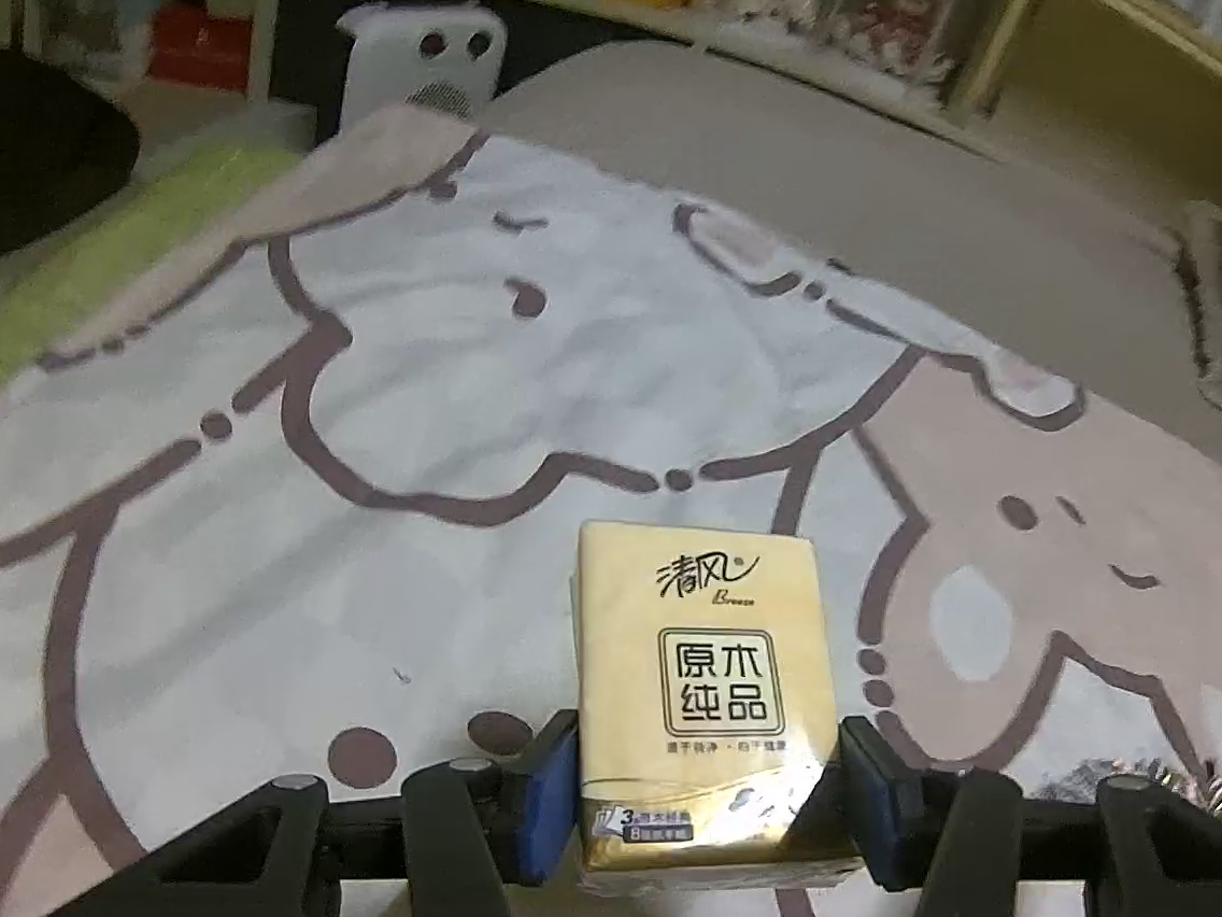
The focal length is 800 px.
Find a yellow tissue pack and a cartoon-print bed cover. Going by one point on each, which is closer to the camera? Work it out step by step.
Yellow tissue pack: at (706, 689), depth: about 14.1 cm
Cartoon-print bed cover: at (264, 528), depth: about 24.3 cm
Compare the depths: 14.1 < 24.3
Closer: yellow tissue pack
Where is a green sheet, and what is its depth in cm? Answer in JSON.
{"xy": [109, 256], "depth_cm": 47.9}
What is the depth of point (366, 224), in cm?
37.9
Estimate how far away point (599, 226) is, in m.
0.448
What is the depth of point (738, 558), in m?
0.157
